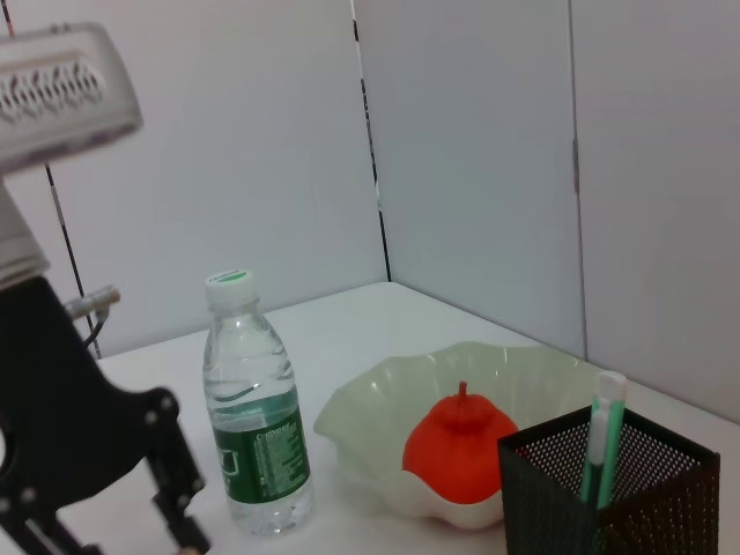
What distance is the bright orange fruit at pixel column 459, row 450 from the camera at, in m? Depth: 0.45 metres.
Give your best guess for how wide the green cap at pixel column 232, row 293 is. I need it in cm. roughly 3 centimetres
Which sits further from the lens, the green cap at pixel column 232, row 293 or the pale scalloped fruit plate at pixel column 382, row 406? It would be the pale scalloped fruit plate.
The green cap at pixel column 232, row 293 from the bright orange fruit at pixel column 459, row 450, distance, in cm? Estimated: 18 centimetres.
